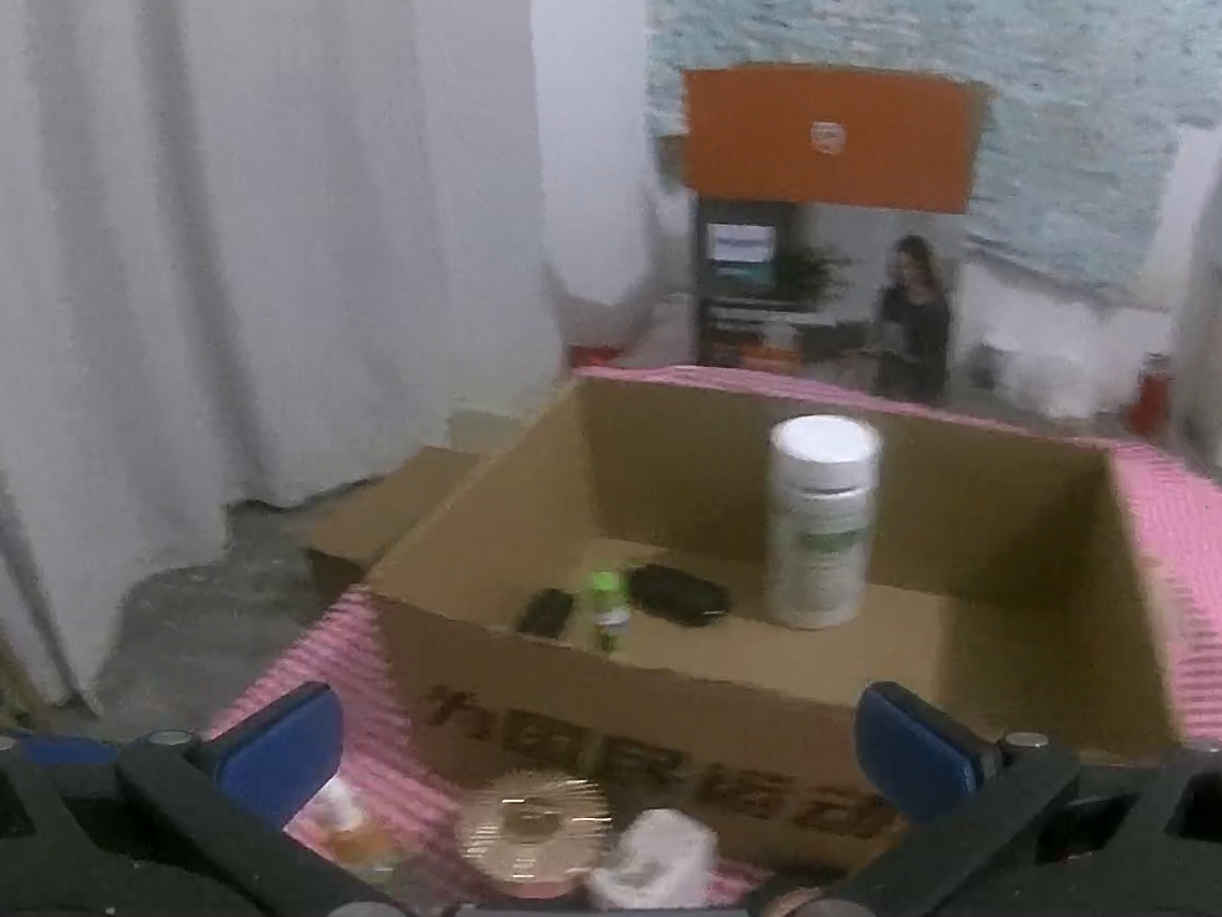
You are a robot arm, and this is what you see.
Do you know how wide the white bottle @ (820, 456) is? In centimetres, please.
5.4cm
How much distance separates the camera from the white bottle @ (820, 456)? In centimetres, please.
37.3cm
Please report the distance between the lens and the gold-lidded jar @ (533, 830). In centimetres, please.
28.2cm
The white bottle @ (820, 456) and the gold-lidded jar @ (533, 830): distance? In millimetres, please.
211mm
